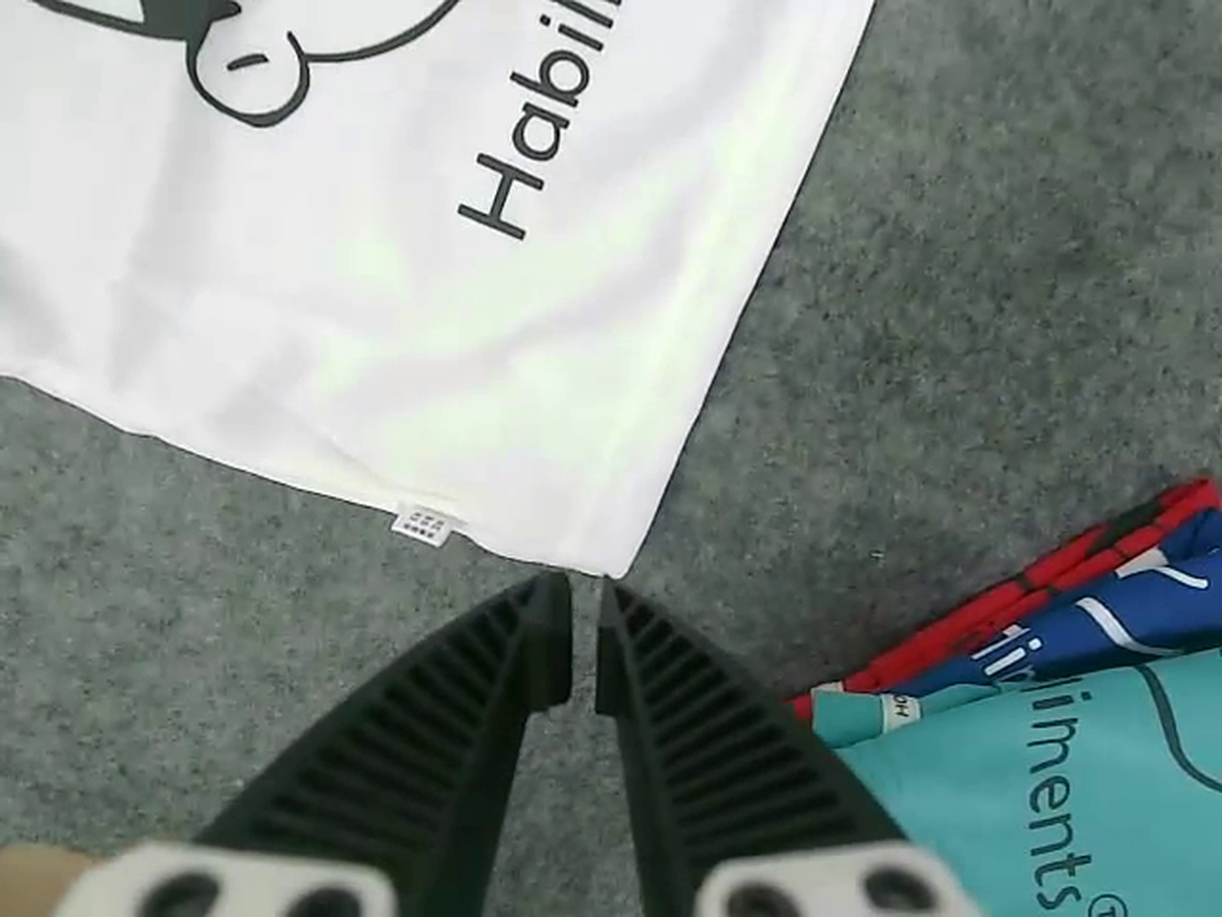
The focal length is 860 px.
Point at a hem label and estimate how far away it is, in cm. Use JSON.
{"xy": [422, 520], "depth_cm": 24.6}
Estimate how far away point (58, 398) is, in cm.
22.7
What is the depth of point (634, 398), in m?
0.244
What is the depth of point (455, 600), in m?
0.253
